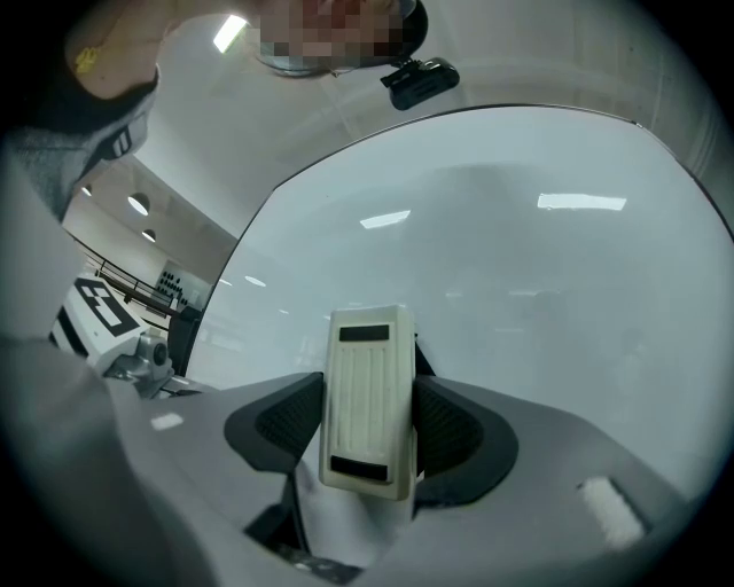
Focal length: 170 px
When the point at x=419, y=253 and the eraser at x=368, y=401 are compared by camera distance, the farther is the point at x=419, y=253.
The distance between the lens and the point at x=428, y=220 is 18.5 centimetres.
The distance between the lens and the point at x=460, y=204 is 17.4 centimetres.
